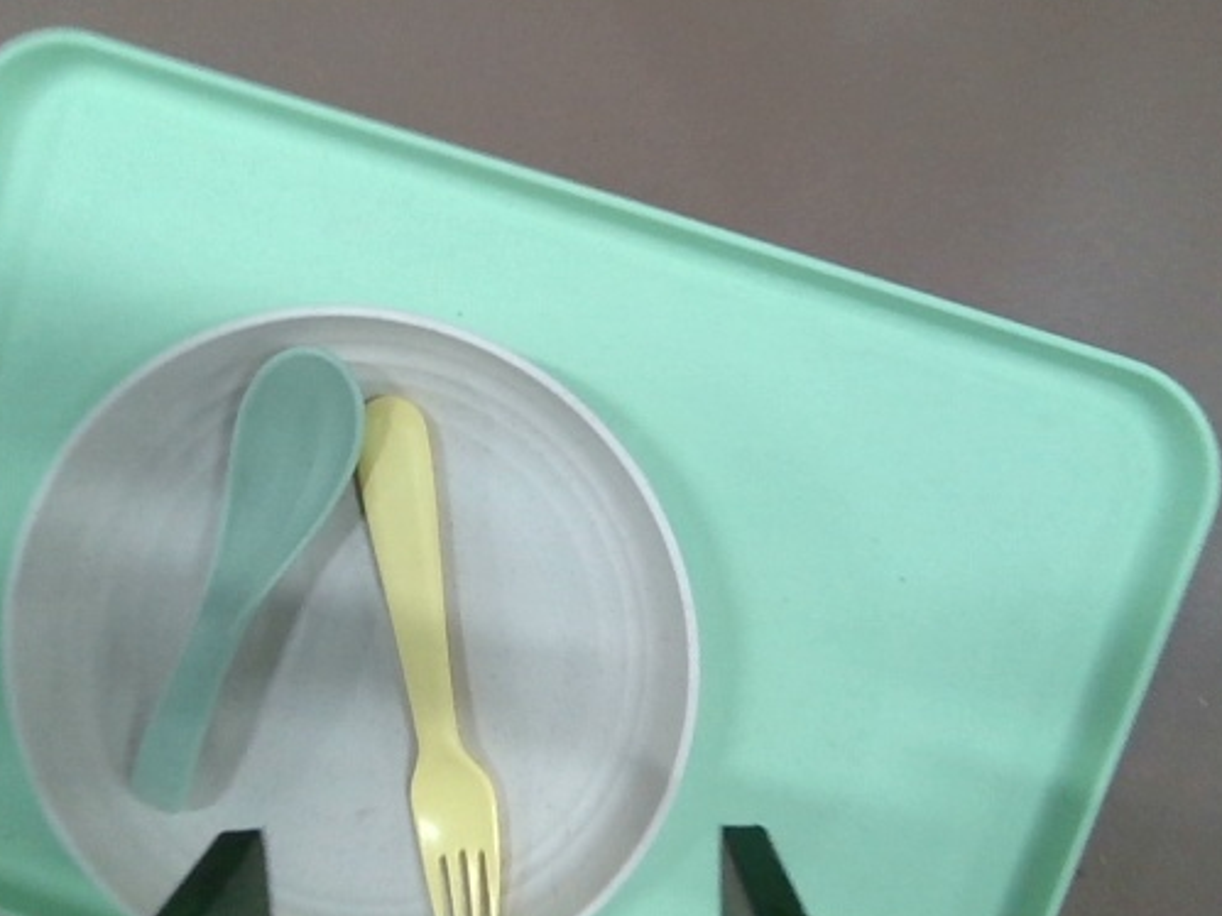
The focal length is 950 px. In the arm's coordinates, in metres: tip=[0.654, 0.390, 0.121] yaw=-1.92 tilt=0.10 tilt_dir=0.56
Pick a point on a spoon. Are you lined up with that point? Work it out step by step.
Spoon: pixel (297, 432)
Going straight down, the gripper lands at: (550, 693)
Gap right in the picture ≈ -0.069 m
Gap up in the picture ≈ 0.079 m
Picture right, in the arm's axes = (cos(yaw), sin(yaw)) = (cos(-1.92), sin(-1.92)) = (-0.342, -0.940)
Picture up, in the arm's axes = (-sin(yaw), cos(yaw)) = (0.940, -0.342)
Move = gap right · picture right + gap up · picture up = -0.069 · (-0.342, -0.940) + 0.079 · (0.940, -0.342) = (0.098, 0.038) m
Target = tip + move = (0.654, 0.390) + (0.098, 0.038) = (0.752, 0.428) m
Length of the move = √(0.098² + 0.038²) = 0.105 m
Lined up (within 0.02 m)? 0.105 ≥ 0.02, so no
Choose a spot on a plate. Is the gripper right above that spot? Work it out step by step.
Plate: pixel (576, 635)
Going straight down, the gripper lands at: (550, 693)
Gap right in the picture ≈ 0.008 m
Gap up in the picture ≈ 0.018 m
Picture right, in the arm's axes = (cos(yaw), sin(yaw)) = (cos(-1.92), sin(-1.92)) = (-0.342, -0.940)
Picture up, in the arm's axes = (-sin(yaw), cos(yaw)) = (0.940, -0.342)
Move = gap right · picture right + gap up · picture up = 0.008 · (-0.342, -0.940) + 0.018 · (0.940, -0.342) = (0.014, -0.014) m
Target = tip + move = (0.654, 0.390) + (0.014, -0.014) = (0.668, 0.376) m
Length of the move = √(0.014² + (-0.014)²) = 0.01980 m
Lined up (within 0.02 m)? 0.01980 < 0.02, so yes
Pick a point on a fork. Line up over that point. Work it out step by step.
Fork: pixel (449, 787)
Going straight down, the gripper lands at: (550, 693)
Gap right in the picture ≈ -0.030 m
Gap up in the picture ≈ -0.027 m
Picture right, in the arm's axes = (cos(yaw), sin(yaw)) = (cos(-1.92), sin(-1.92)) = (-0.342, -0.940)
Picture up, in the arm's axes = (-sin(yaw), cos(yaw)) = (0.940, -0.342)
Move = gap right · picture right + gap up · picture up = -0.030 · (-0.342, -0.940) + (-0.027) · (0.940, -0.342) = (-0.015, 0.037) m
Target = tip + move = (0.654, 0.390) + (-0.015, 0.037) = (0.639, 0.427) m
Length of the move = √((-0.015)² + 0.037²) = 0.040 m
Lined up to begin with (within 0.02 m)? 0.040 ≥ 0.02, so no
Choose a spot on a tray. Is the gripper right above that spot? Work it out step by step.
Tray: pixel (939, 510)
Going straight down, the gripper lands at: (550, 693)
Gap right in the picture ≈ 0.115 m
Gap up in the picture ≈ 0.053 m
Picture right, in the arm's axes = (cos(yaw), sin(yaw)) = (cos(-1.92), sin(-1.92)) = (-0.342, -0.940)
Picture up, in the arm's axes = (-sin(yaw), cos(yaw)) = (0.940, -0.342)
Move = gap right · picture right + gap up · picture up = 0.115 · (-0.342, -0.940) + 0.053 · (0.940, -0.342) = (0.010, -0.126) m
Target = tip + move = (0.654, 0.390) + (0.010, -0.126) = (0.664, 0.264) m
Length of the move = √(0.010² + (-0.126)²) = 0.126 m
Lined up (within 0.02 m)? 0.126 ≥ 0.02, so no
